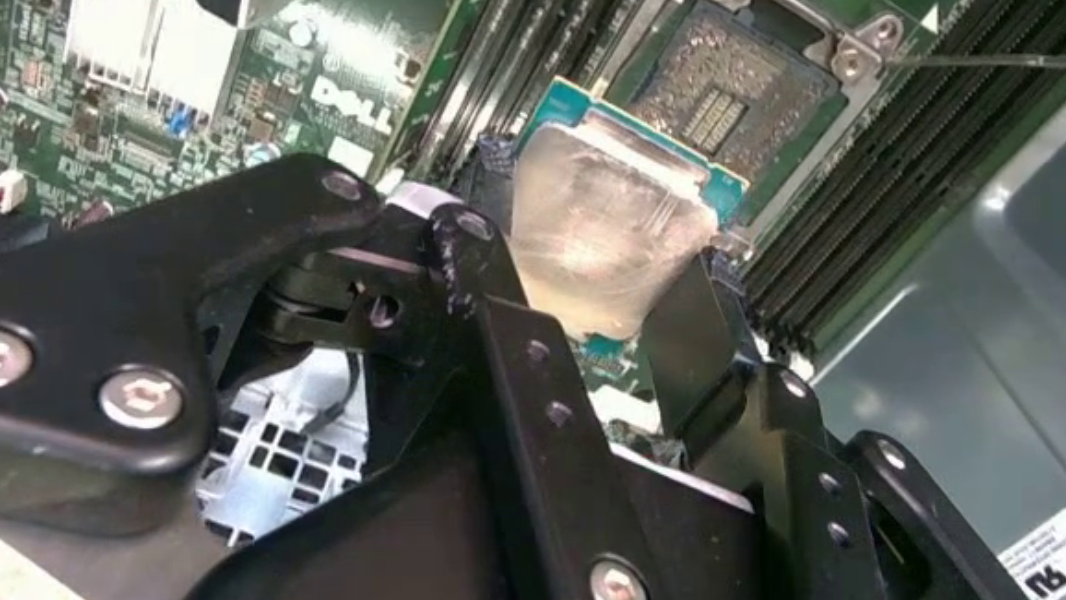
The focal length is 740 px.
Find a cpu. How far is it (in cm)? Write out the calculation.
Location: (609, 224)
Opposite edges: (513, 174), (678, 268)
Size in the image = sqrt((678 - 513)^2 + (268 - 174)^2) = 190 px
Physical size ≈ 3.9 cm
Distance from the camera = focal length * physical size / size in the image = 740 * 3.9 / 190 = 15.2 cm
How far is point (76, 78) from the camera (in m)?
0.224
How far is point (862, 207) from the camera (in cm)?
23.8
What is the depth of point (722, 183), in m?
0.144
